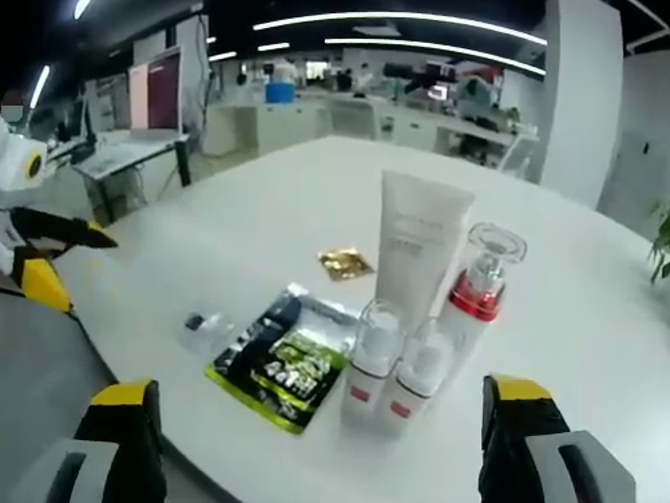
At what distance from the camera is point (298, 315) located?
0.315m

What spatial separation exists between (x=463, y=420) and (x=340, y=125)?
220.7cm

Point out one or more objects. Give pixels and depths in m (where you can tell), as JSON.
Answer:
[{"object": "flat black-and-green sachet", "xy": [285, 361], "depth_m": 0.260}, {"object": "small clear packet", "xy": [205, 327]}, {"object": "tall white tube", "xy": [421, 246], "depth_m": 0.179}, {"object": "red collar", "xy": [478, 286], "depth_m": 0.162}]

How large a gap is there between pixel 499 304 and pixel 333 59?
499.3 cm

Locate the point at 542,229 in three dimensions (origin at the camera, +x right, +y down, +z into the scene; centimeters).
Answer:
(51.0, -5.7, 55.9)

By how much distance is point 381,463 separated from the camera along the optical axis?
0.591 ft

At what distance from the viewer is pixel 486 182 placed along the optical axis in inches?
31.69

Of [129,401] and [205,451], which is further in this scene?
[205,451]

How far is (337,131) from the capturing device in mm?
2125

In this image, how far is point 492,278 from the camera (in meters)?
0.156

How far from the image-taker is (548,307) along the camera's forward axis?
1.105ft

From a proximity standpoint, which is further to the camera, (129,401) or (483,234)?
(483,234)

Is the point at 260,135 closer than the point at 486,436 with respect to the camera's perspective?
No

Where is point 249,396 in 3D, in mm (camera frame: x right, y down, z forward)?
(-77, 132, 226)

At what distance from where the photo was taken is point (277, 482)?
0.162 metres

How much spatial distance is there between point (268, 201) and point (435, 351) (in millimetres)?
506

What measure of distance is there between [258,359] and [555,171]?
2853mm

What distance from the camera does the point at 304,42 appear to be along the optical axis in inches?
152.28
